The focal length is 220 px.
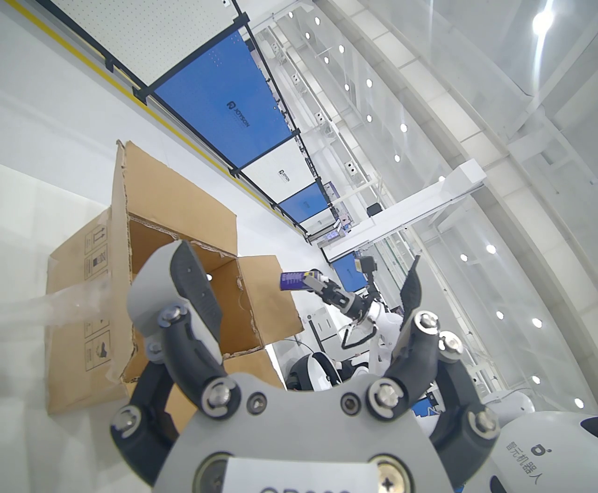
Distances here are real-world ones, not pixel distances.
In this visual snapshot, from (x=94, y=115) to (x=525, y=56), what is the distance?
9.021 m

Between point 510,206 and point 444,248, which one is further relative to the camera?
point 444,248

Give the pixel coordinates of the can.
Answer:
[294,280]

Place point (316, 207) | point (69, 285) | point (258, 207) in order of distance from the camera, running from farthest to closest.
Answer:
point (316, 207) > point (258, 207) > point (69, 285)

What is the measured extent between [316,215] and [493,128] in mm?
6256

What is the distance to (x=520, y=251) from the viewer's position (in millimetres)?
6500

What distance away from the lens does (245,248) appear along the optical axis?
8.428 feet

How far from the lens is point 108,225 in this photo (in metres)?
0.288

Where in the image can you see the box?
[74,298]

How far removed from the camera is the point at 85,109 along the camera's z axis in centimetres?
127.4

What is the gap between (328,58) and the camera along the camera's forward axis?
905.5 centimetres

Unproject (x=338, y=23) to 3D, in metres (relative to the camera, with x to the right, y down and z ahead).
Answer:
(1.339, -9.083, 8.551)

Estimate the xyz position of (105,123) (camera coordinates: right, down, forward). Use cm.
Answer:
(-132.4, -82.0, 139.4)

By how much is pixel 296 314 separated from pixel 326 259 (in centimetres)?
708.9

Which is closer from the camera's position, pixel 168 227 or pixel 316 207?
pixel 168 227

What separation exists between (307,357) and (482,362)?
909.2 cm

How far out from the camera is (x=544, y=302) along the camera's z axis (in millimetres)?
6348

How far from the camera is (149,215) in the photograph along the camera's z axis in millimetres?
352

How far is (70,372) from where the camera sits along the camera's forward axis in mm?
240
